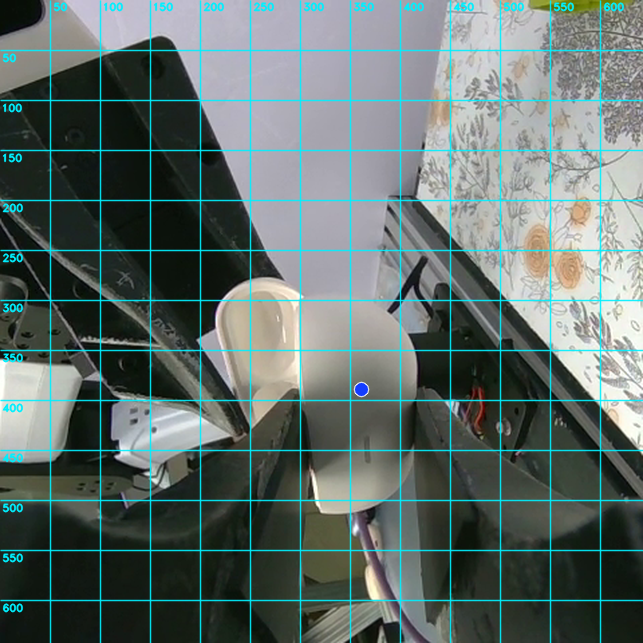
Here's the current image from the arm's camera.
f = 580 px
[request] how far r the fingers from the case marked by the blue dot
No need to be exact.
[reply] It's 27 millimeters.
